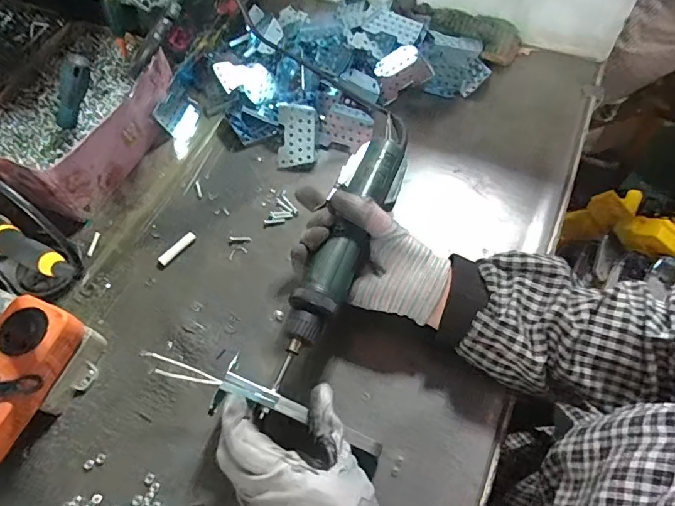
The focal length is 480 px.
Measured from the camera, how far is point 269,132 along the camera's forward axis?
0.601 metres

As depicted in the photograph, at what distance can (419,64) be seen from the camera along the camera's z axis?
600 mm

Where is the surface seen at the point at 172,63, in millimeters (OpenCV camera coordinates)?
(-209, -241, 607)

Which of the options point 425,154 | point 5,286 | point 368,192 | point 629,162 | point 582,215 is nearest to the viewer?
point 368,192

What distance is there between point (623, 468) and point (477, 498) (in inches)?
5.46

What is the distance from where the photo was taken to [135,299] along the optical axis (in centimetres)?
48.7

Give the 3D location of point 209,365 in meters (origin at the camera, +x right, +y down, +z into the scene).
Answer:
(-0.118, 0.103, 0.446)

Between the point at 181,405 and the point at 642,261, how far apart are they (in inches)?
39.72

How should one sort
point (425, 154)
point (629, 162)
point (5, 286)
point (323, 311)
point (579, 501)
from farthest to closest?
point (629, 162) → point (425, 154) → point (5, 286) → point (323, 311) → point (579, 501)

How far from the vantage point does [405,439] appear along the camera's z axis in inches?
15.95

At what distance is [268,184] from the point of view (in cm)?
55.9

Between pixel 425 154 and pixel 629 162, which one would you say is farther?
pixel 629 162

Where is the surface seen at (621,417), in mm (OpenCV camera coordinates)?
(178, 103, 301)

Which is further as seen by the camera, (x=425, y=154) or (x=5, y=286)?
(x=425, y=154)

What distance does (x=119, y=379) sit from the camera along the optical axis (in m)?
0.444

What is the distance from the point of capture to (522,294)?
0.396 metres

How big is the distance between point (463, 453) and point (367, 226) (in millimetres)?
204

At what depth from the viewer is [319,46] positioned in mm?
630

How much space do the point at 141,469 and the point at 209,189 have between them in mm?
297

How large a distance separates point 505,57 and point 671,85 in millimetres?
808

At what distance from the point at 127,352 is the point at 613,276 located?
1.012m

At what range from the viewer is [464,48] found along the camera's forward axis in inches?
24.19

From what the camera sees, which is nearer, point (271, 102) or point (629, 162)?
point (271, 102)
